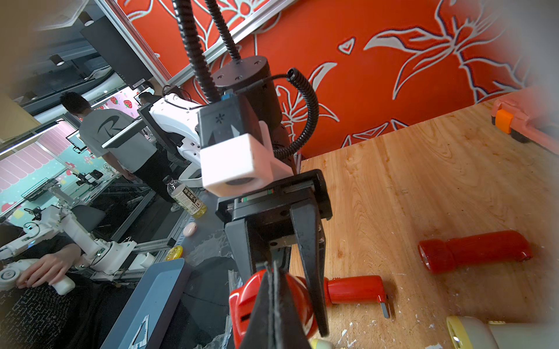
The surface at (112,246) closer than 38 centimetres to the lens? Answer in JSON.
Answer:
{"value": false}
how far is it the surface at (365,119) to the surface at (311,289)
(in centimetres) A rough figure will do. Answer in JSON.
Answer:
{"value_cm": 62}
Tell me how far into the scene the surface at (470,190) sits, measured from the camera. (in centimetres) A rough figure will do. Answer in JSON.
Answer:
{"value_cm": 37}
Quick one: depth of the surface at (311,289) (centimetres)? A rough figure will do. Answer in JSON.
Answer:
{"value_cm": 13}
